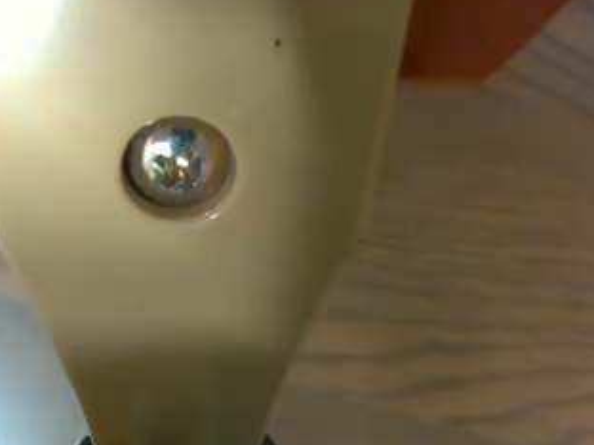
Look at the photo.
Input: Okay, how far behind the point at column 358, row 96 does the point at column 337, row 310 sit? Reply in plain English.
Output: 30cm farther.
Input: Okay, how far behind the point at column 185, row 284 does the point at column 48, row 392 sit? Reply in plain English.
Output: 25cm farther.
Input: what is distance of the point at column 136, row 280 to the camera
Reply in plain English.
Output: Somewhere near 6cm.
Input: I want to know how far the point at column 229, row 367 is from the camera. Reply in plain English.
Output: That's 6cm.
